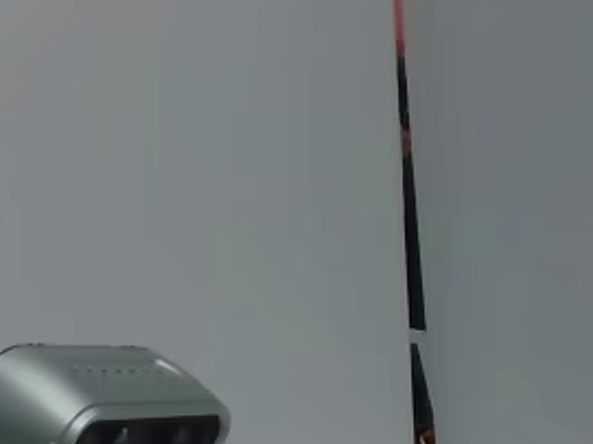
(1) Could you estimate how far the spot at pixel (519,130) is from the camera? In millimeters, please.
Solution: 874 mm
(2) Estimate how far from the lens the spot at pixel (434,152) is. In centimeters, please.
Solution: 96.5 cm
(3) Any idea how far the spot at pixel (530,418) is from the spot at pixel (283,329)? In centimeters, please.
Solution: 18.0 cm
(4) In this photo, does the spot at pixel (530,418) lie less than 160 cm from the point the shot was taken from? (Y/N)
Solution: Y
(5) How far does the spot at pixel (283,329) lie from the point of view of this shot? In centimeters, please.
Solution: 93.1 cm
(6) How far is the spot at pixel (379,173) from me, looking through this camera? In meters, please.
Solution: 0.961 m
